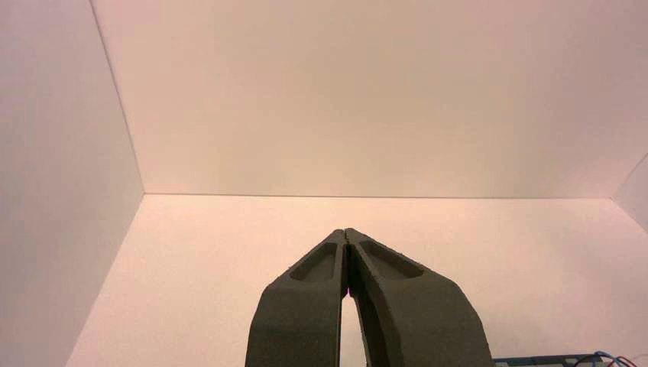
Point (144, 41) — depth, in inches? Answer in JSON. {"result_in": 19.6}
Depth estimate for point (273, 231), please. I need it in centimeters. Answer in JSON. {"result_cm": 63.4}
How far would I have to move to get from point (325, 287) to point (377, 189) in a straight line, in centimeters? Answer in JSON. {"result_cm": 65.2}
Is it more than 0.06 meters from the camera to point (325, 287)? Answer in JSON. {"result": true}
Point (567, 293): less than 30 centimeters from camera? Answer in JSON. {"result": false}
